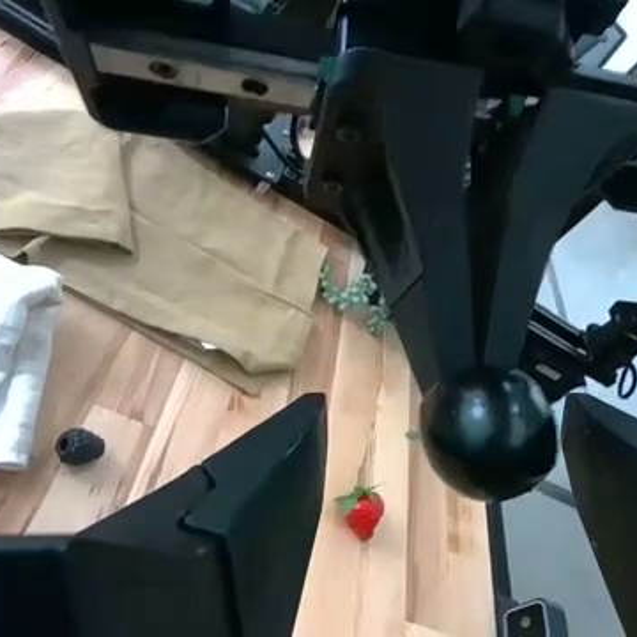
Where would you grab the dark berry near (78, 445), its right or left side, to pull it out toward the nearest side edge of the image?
left
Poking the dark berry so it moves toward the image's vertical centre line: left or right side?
left
